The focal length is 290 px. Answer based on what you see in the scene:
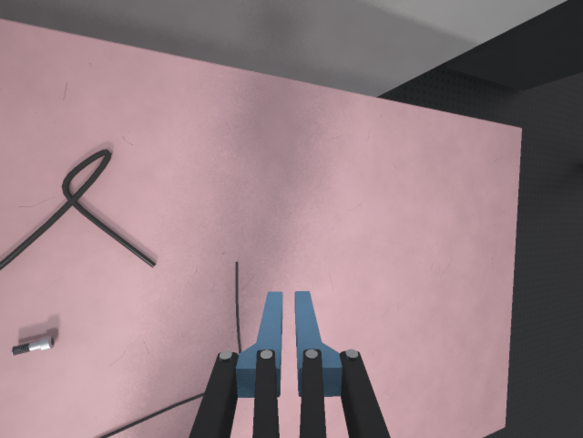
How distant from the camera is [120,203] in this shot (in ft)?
0.894

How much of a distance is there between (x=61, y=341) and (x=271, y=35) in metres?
0.602

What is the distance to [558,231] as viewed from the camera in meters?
1.980

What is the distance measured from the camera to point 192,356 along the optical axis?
0.306m

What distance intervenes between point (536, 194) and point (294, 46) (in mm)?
2021

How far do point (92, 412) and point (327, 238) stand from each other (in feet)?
0.983

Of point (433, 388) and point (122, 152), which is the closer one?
point (122, 152)

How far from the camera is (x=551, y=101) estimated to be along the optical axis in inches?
73.42

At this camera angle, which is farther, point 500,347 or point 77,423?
point 500,347

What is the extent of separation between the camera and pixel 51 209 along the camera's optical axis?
0.252 meters

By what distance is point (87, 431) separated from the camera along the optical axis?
10.69 inches

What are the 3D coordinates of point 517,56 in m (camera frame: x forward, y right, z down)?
(1.342, 1.064, -0.765)

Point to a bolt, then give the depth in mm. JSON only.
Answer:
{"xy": [35, 345], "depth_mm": 244}

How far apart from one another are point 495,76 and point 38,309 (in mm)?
2043

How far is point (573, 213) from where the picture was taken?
204.5 cm

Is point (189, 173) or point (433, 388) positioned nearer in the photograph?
point (189, 173)

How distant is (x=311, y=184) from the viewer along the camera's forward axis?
1.156 ft

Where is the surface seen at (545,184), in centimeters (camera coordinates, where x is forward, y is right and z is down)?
(188.4, 167.5, -22.6)
